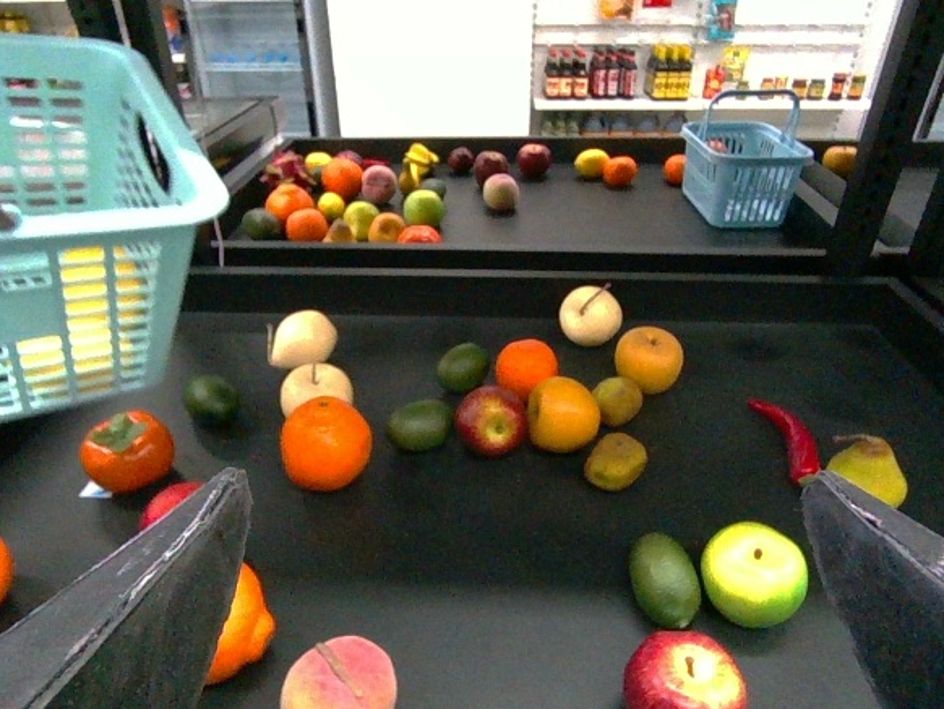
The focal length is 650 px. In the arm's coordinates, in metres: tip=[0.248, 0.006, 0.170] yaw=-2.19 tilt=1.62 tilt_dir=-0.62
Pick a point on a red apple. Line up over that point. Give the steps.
Red apple: pixel (683, 682)
Where the gripper would land: below the image
Gap right in the image ≈ 0.132 m
Gap up in the image ≈ 0.214 m
Image right, in the arm's axes = (cos(yaw), sin(yaw)) = (cos(-2.19), sin(-2.19)) = (-0.580, -0.814)
Image up, in the arm's axes = (-sin(yaw), cos(yaw)) = (0.814, -0.580)
Move = gap right · image right + gap up · image up = 0.132 · (-0.580, -0.814) + 0.214 · (0.814, -0.580) = (0.098, -0.232) m
Goal = tip + move = (0.248, 0.006) + (0.098, -0.232) = (0.346, -0.226) m
Length of the move = √(0.098² + (-0.232)²) = 0.252 m
Lined up before the move (within 0.02 m)? 0.252 ≥ 0.02, so no
